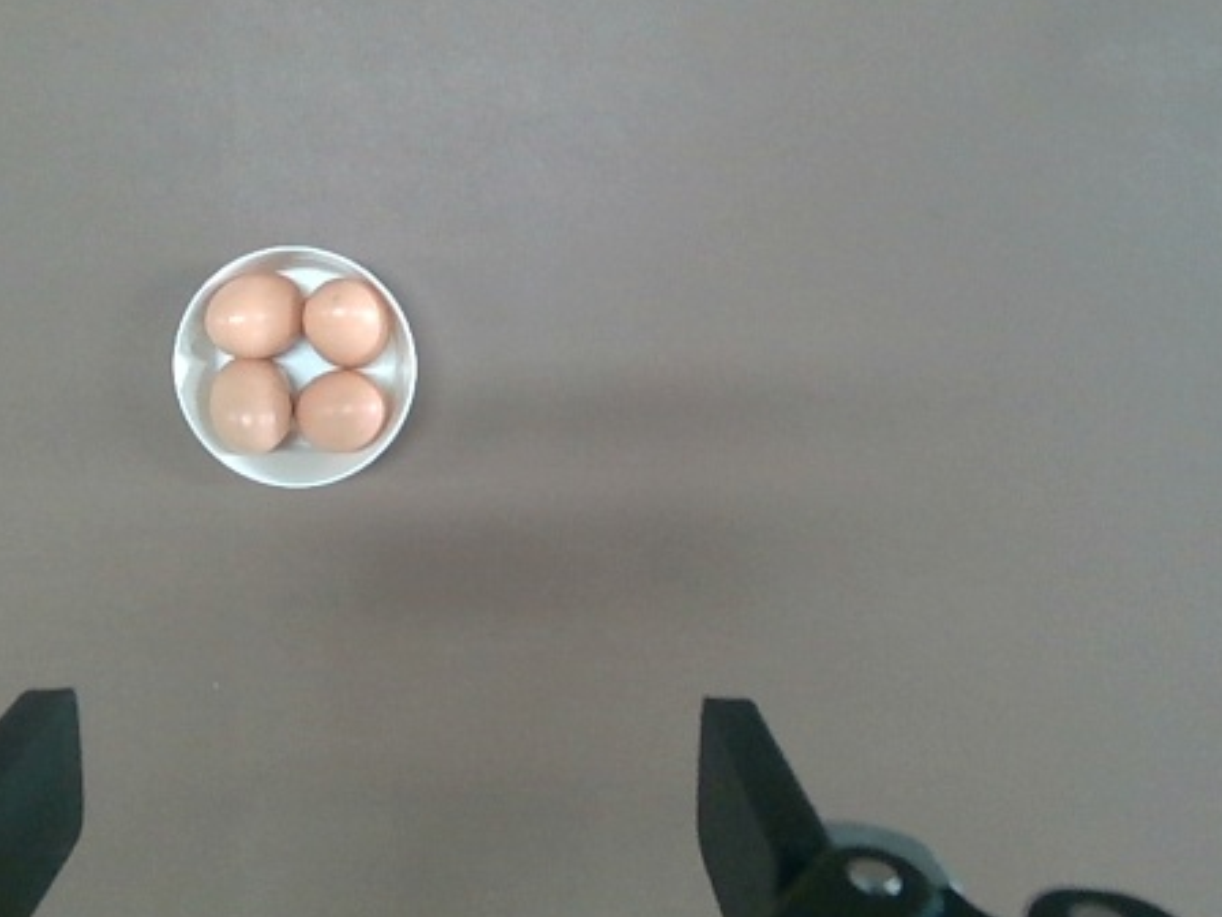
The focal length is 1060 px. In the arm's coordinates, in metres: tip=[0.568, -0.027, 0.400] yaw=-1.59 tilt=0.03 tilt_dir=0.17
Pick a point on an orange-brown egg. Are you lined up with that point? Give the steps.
Orange-brown egg: pixel (249, 388)
Where the gripper would land: (448, 387)
Error right in the image: about -0.097 m
Error up in the image: about 0.006 m
Image right, in the arm's axes = (cos(yaw), sin(yaw)) = (cos(-1.59), sin(-1.59)) = (-0.019, -1.000)
Image up, in the arm's axes = (-sin(yaw), cos(yaw)) = (1.000, -0.019)
Move = error right * image right + error up * image up = -0.097 * (-0.019, -1.000) + 0.006 * (1.000, -0.019) = (0.008, 0.097) m
New position = tip + move = (0.568, -0.027) + (0.008, 0.097) = (0.576, 0.070) m
Length of the move = sqrt(0.008^2 + 0.097^2) = 0.097 m
Lined up (within 0.02 m)? 0.097 >= 0.02, so no
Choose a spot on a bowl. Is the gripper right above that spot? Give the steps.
Bowl: pixel (295, 462)
Where the gripper would land: (448, 387)
Error right in the image: about -0.077 m
Error up in the image: about -0.033 m
Image right, in the arm's axes = (cos(yaw), sin(yaw)) = (cos(-1.59), sin(-1.59)) = (-0.019, -1.000)
Image up, in the arm's axes = (-sin(yaw), cos(yaw)) = (1.000, -0.019)
Move = error right * image right + error up * image up = -0.077 * (-0.019, -1.000) + (-0.033) * (1.000, -0.019) = (-0.032, 0.078) m
New position = tip + move = (0.568, -0.027) + (-0.032, 0.078) = (0.536, 0.051) m
Length of the move = sqrt((-0.032)^2 + 0.078^2) = 0.084 m
Lined up (within 0.02 m)? 0.084 >= 0.02, so no
